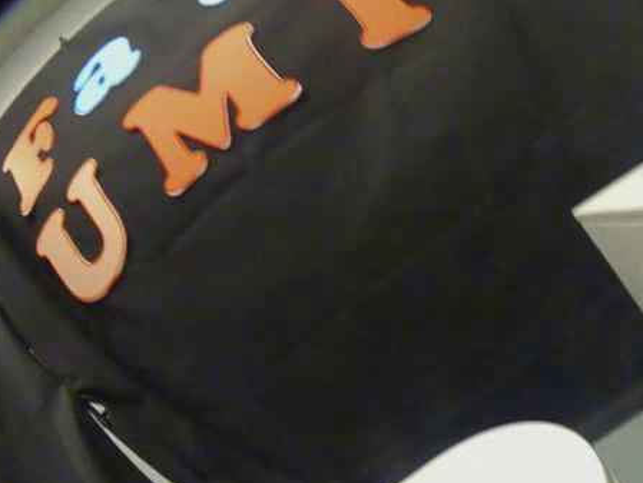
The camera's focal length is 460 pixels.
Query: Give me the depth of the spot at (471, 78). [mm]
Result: 758 millimeters.
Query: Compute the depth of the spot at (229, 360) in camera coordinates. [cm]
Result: 93.3 centimeters.
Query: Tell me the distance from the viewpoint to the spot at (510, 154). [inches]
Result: 29.3 inches.
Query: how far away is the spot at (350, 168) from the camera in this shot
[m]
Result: 0.828 meters.
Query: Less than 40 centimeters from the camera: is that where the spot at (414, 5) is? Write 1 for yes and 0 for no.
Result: 0
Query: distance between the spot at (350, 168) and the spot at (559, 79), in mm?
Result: 408 millimeters.
